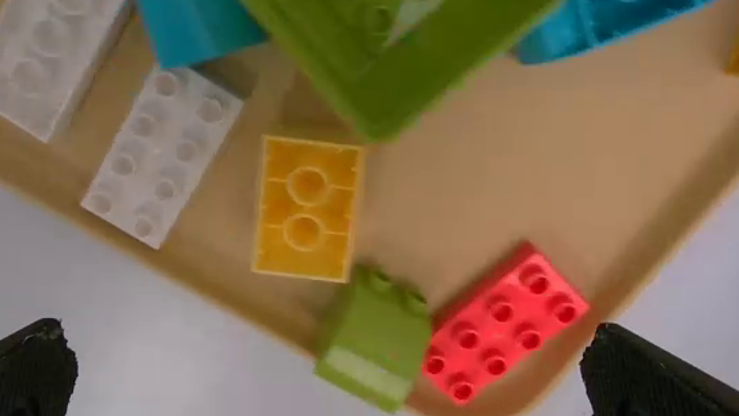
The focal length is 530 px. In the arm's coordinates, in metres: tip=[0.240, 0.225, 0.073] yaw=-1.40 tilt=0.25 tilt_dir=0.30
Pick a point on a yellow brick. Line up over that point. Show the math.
Yellow brick: at (306, 207)
Spot straight below the gripper: (334, 214)
Error right in the picture ≈ -0.010 m
Error up in the picture ≈ 0.003 m
Picture right, in the arm's axes = (cos(yaw), sin(yaw)) = (cos(-1.40), sin(-1.40)) = (0.170, -0.985)
Picture up, in the arm's axes = (-sin(yaw), cos(yaw)) = (0.985, 0.170)
Move = error right * picture right + error up * picture up = -0.010 * (0.170, -0.985) + 0.003 * (0.985, 0.170) = (0.001, 0.010) m
Target = tip + move = (0.240, 0.225) + (0.001, 0.010) = (0.241, 0.235) m
Distance to move = sqrt(0.001^2 + 0.010^2) = 0.010 m
Already lined up (within 0.02 m)? 0.010 < 0.02, so yes
